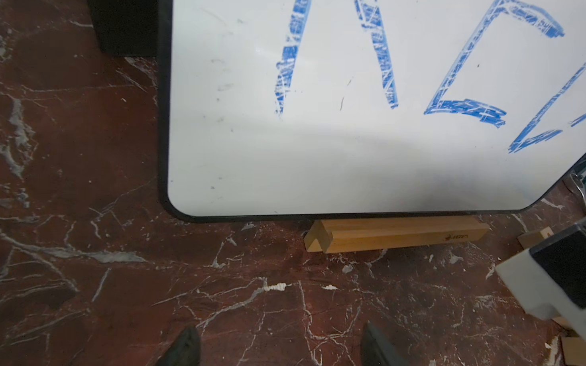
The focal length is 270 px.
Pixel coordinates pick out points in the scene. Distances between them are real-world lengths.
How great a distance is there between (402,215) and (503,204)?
14.4cm

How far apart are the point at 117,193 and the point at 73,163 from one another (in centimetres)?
4.0

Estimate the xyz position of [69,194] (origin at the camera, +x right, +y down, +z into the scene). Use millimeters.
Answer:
(-170, 8, 195)

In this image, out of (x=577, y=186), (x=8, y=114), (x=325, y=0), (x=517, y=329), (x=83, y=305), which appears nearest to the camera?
(x=325, y=0)

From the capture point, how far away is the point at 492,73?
0.19 metres

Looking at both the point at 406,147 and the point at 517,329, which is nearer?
the point at 406,147

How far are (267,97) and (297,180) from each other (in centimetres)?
6.2

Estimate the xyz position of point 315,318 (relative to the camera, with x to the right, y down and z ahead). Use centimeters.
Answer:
(1.9, 11.1, 23.6)

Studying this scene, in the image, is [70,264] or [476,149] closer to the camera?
[70,264]

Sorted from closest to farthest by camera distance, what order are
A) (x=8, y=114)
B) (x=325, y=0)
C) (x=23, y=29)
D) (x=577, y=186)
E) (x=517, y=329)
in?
(x=325, y=0) → (x=8, y=114) → (x=23, y=29) → (x=517, y=329) → (x=577, y=186)

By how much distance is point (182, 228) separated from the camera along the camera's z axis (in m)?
0.22

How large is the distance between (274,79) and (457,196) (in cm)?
22.1

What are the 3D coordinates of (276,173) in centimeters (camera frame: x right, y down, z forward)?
(-1.2, -0.6, 17.5)

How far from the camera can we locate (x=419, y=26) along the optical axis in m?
0.15

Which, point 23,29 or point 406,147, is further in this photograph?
point 23,29

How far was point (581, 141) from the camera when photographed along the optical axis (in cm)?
28.5

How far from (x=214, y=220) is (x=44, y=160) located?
0.14 m

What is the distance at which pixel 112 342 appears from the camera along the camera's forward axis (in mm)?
172

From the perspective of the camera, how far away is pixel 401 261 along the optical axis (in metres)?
0.30

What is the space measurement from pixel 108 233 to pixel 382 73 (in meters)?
0.22

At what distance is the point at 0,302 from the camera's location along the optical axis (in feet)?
0.52

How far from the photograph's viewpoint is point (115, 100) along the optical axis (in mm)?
239

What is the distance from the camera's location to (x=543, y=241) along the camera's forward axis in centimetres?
14.7
